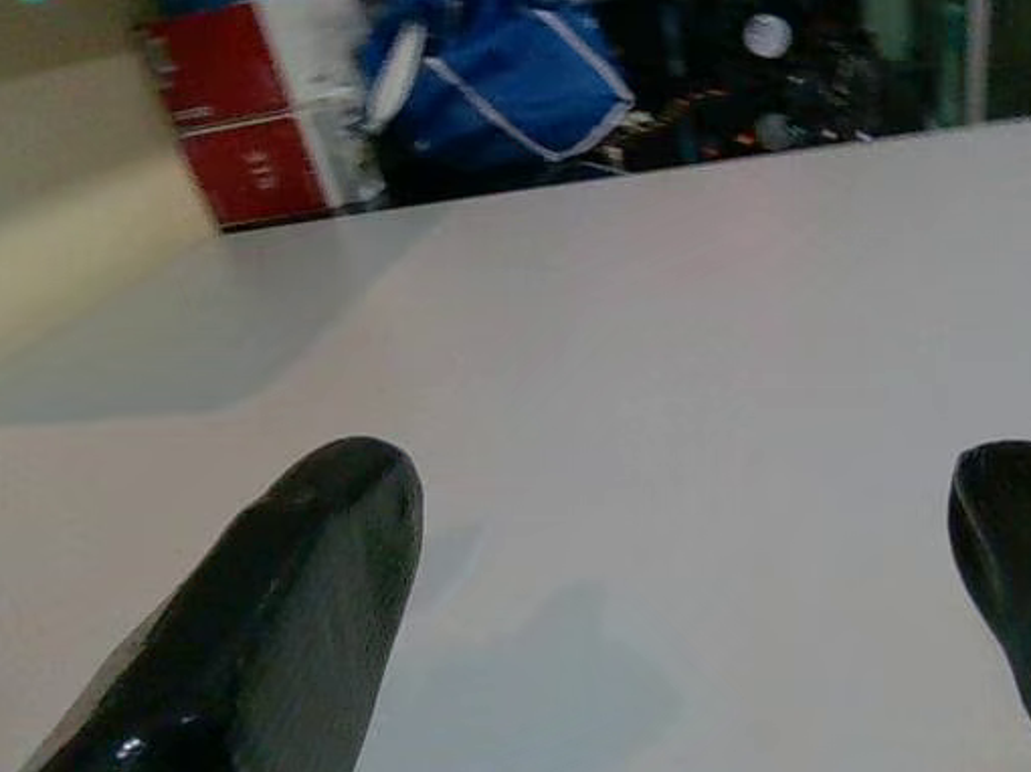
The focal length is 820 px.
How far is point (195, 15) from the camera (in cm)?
85.1
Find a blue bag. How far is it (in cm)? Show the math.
Position in the image: (488, 61)
Edges: (365, 48), (613, 65)
Size in the image = √((613 − 365)² + (65 − 48)²) = 249 px
True size ≈ 27.7 cm
Depth = focal length × true size ÷ size in the image = 820 × 27.7 ÷ 249 = 91.2 cm
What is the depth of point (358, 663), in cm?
8.2
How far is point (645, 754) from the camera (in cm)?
23.5
